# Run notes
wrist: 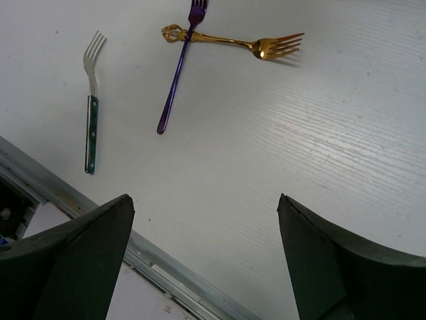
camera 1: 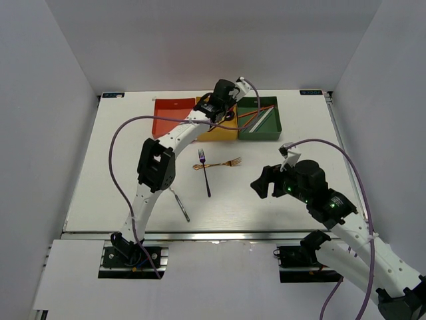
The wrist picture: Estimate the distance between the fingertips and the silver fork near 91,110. approx. 33.1 centimetres
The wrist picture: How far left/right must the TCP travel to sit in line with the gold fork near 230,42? right 2.1 centimetres
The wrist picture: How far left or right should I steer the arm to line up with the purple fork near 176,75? left 4.9 centimetres
